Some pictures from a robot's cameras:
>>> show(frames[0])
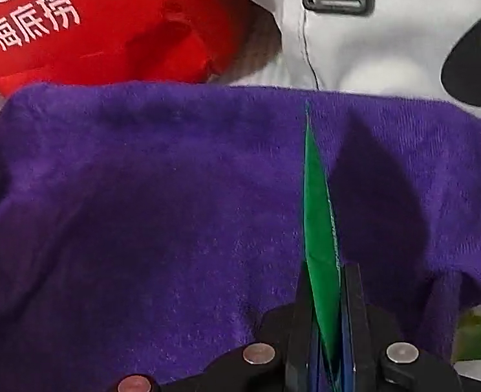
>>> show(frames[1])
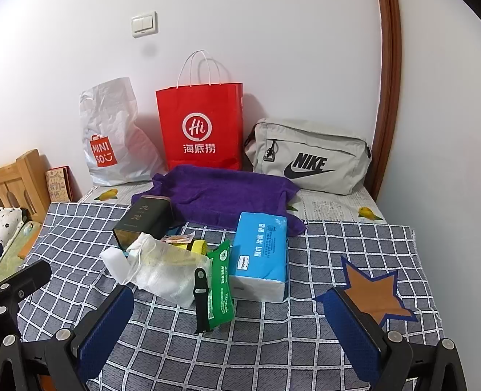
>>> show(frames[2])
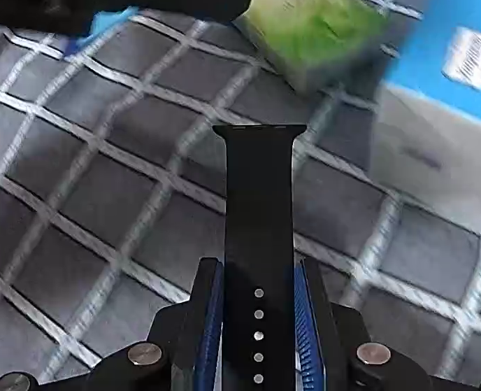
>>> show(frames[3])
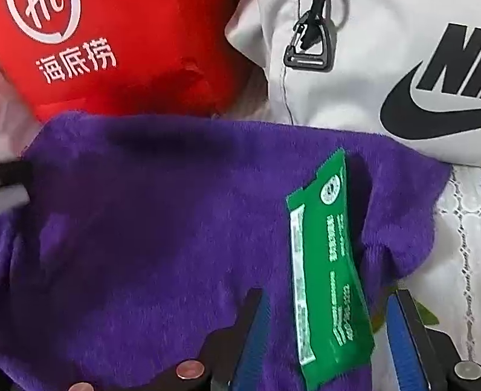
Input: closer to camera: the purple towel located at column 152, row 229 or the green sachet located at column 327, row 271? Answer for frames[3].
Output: The green sachet
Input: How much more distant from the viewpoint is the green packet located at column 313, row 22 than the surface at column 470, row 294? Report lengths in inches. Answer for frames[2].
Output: 2 inches
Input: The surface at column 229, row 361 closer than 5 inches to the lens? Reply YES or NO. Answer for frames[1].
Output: NO
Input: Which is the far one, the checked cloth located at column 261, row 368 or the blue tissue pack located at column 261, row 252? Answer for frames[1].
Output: The blue tissue pack
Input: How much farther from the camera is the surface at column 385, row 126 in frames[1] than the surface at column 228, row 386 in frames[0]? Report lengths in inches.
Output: 23 inches
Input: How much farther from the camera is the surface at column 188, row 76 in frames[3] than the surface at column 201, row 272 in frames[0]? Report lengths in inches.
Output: 3 inches
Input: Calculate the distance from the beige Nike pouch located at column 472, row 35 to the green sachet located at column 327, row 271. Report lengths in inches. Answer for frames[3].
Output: 6 inches
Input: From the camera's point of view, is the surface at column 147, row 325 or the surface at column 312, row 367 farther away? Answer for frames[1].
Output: The surface at column 147, row 325
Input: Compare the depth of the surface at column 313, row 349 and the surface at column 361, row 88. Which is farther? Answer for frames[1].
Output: The surface at column 361, row 88
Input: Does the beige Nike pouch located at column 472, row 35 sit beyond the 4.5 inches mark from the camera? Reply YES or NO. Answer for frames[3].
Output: YES
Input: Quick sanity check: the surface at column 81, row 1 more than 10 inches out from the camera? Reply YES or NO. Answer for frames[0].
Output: NO
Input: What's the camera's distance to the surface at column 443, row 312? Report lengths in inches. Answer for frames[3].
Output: 7 inches
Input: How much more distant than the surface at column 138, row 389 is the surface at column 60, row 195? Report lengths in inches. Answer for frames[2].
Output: 4 inches
